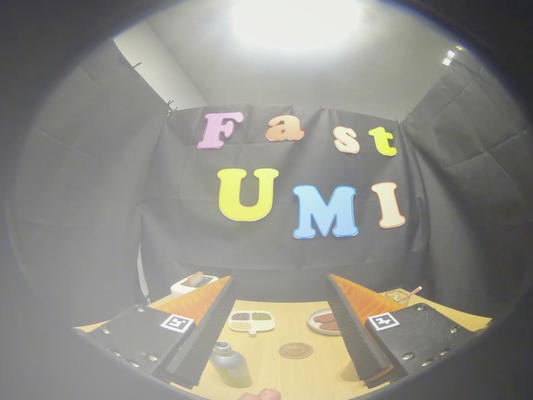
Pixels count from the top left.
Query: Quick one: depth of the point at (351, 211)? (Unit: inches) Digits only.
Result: 34.6
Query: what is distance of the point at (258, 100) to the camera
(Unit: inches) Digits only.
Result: 84.5
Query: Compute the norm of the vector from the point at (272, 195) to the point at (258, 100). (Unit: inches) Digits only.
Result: 78.2
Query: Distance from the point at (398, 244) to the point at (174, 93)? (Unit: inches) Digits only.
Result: 101.9
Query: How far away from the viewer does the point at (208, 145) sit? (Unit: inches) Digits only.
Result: 39.1
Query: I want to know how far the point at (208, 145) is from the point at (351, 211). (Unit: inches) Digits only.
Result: 35.7
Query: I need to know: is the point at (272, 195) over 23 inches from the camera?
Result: Yes.
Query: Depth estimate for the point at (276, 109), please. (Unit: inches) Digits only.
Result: 43.5
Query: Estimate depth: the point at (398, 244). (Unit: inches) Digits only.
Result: 32.2
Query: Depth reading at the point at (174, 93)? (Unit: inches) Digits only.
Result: 60.0
